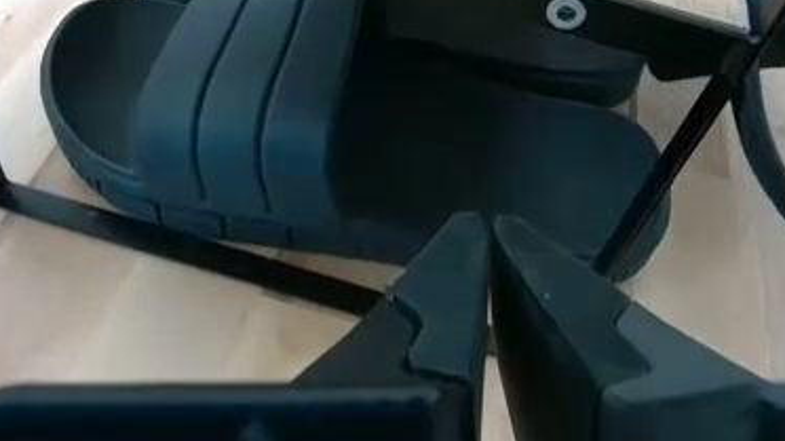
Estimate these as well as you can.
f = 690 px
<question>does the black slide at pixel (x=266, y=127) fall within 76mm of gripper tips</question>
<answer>no</answer>
